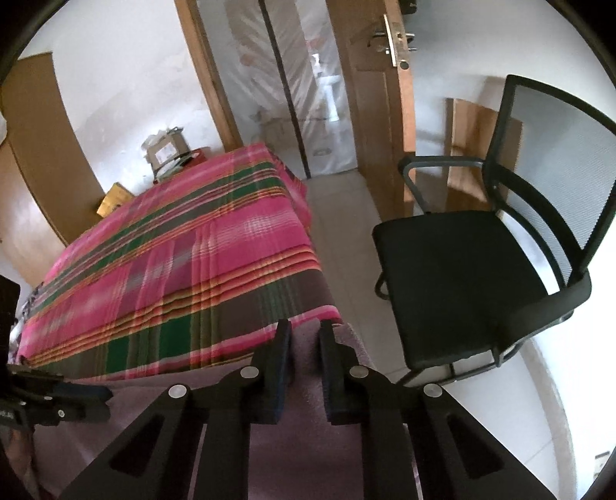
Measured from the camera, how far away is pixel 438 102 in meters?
0.708

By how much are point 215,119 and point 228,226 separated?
3.992 ft

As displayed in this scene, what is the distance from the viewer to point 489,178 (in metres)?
0.515

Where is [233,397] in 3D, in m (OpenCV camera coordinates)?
(-0.023, 0.042, 0.064)

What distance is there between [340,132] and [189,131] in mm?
1044

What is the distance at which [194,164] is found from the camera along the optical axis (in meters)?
1.053

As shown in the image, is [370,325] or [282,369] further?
[370,325]

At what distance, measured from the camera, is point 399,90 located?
1.650ft

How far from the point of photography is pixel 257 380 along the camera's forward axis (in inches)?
2.93

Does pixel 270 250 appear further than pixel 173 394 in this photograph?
Yes

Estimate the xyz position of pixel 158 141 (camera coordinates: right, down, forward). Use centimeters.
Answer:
(-81.6, -67.3, 98.9)

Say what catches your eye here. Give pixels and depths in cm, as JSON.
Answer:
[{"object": "narrow floor strip", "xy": [346, 239], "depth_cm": 124.3}, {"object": "plaid bed", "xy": [184, 269], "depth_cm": 22.2}, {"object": "black chair", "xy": [481, 277], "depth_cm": 45.8}]

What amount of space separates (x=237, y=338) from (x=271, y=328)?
0.026 metres

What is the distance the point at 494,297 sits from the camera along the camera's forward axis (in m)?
0.414

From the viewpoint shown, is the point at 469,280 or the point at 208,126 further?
the point at 208,126

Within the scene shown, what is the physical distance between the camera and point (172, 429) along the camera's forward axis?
1.82 inches

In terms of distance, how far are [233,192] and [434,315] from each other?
0.439m

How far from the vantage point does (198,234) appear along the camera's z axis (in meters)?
0.261
